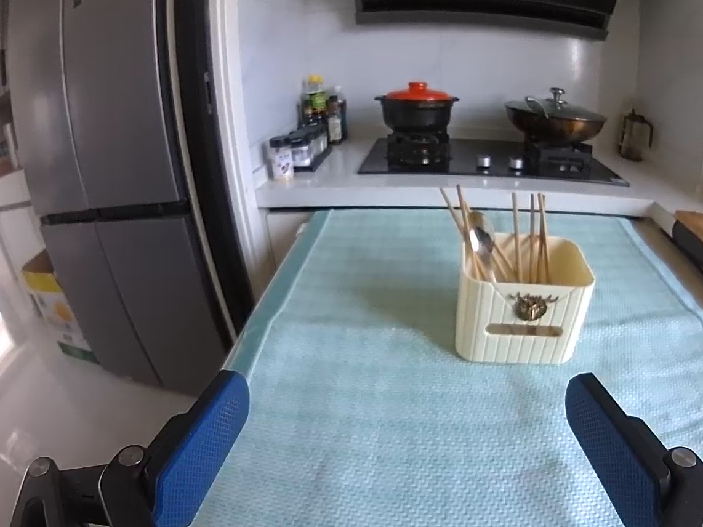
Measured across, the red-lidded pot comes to 0.202 m.
